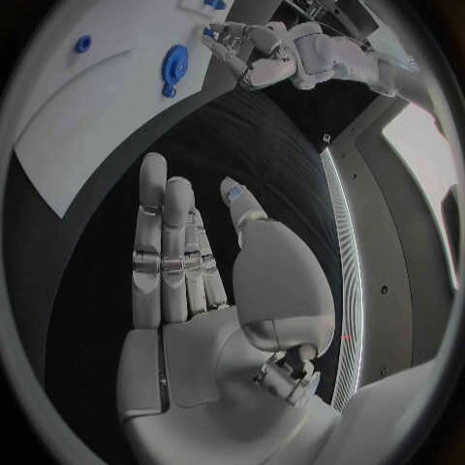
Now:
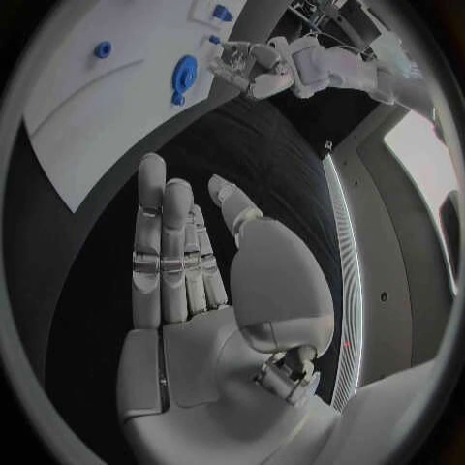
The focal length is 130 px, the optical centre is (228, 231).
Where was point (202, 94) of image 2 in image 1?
[195, 85]
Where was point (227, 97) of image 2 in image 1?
[222, 90]
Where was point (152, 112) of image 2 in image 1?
[140, 106]
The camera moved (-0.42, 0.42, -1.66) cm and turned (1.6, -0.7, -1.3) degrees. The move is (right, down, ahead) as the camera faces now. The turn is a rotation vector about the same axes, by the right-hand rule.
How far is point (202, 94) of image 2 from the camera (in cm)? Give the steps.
In image 1: (195, 85)
Lens distortion: too large to triangulate
Depth ≈ 27.6 cm
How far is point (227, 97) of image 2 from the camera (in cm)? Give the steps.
In image 1: (222, 90)
Lens distortion: too large to triangulate
Depth ≈ 48.5 cm
